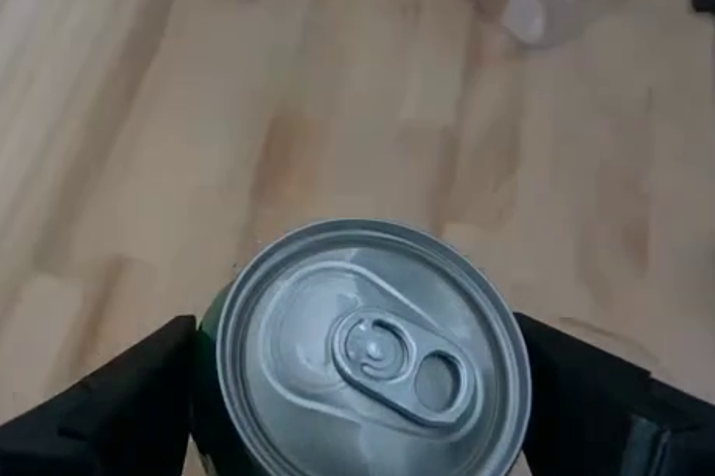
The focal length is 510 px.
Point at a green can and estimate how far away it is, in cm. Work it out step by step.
Location: (364, 374)
Edges: (195, 374), (529, 374)
Span in the image = 529 - 195 = 334 px
True span ≈ 5.8 cm
Distance = focal length · true span / span in the image = 510 · 5.8 / 334 = 8.9 cm
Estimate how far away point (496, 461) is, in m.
0.083
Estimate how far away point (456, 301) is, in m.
0.098
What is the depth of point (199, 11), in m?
0.427
